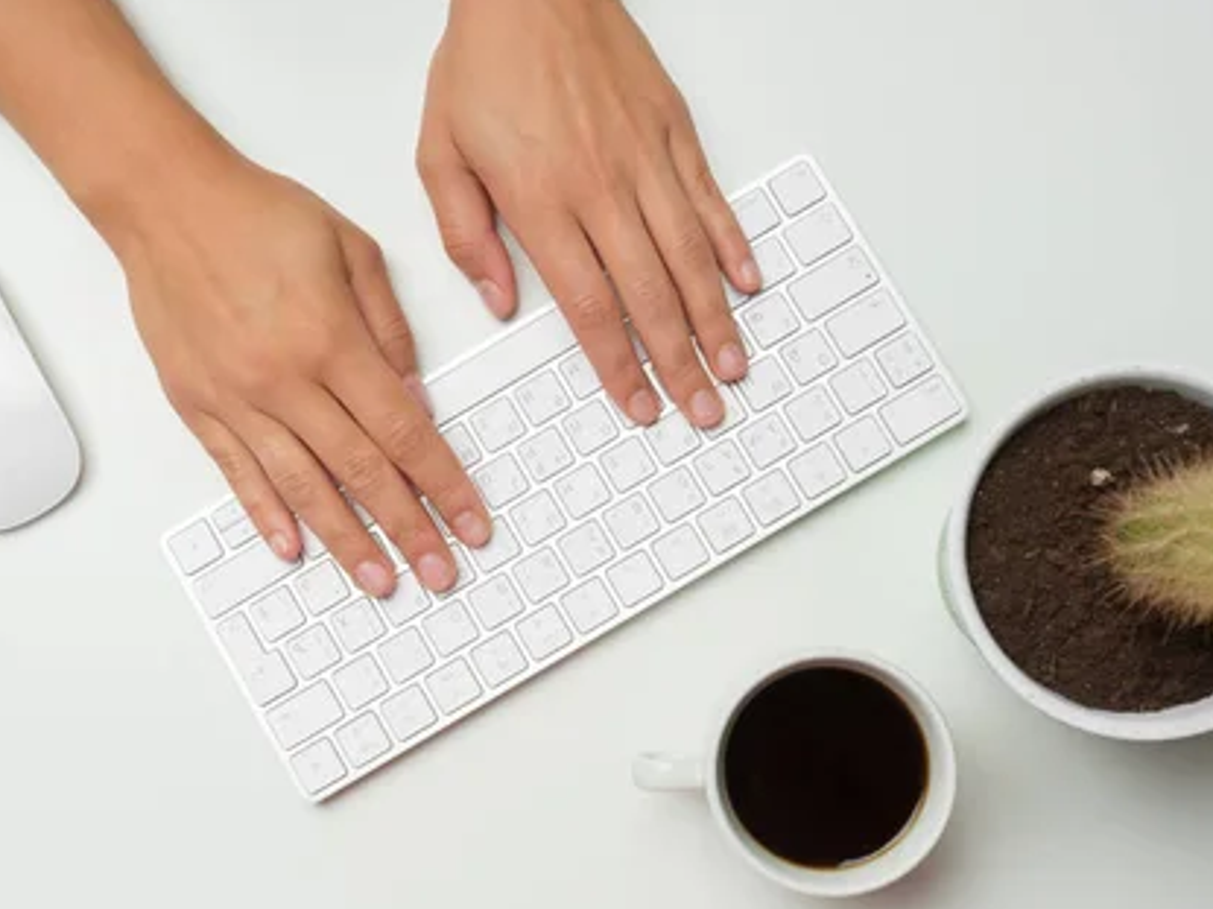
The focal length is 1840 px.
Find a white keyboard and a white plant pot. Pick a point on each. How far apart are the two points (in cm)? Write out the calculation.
White keyboard: pixel (580, 504), depth ≈ 68.8 cm
White plant pot: pixel (1068, 708), depth ≈ 60.1 cm
Difference in the image plane ≈ 17.4 cm
Depth difference = 68.8 − 60.1 = 8.7 cm
Straight-line distance = √(difference in the image plane² + depth difference²) = √(17.4² + 8.7²) = 19.5 cm
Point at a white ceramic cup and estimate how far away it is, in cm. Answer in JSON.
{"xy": [764, 857], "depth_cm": 62.1}
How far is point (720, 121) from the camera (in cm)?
71.9
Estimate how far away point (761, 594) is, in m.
0.695
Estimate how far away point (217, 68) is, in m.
0.730
